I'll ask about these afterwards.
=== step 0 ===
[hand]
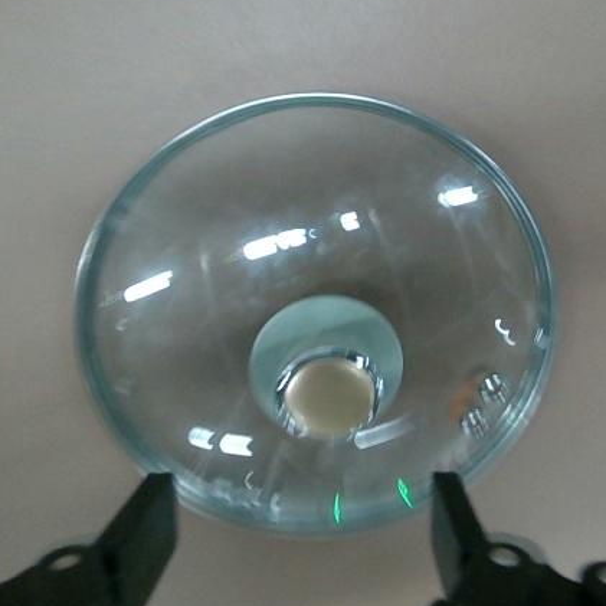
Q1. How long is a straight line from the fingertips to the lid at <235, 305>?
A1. The gap is 132 mm.

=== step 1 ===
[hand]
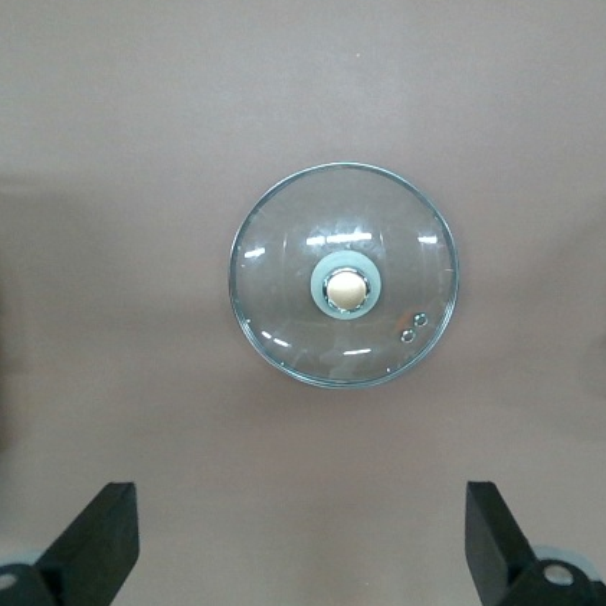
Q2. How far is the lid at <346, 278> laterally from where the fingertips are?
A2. Roughly 17 mm to the right.

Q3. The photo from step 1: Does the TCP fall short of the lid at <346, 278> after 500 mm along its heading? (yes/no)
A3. No

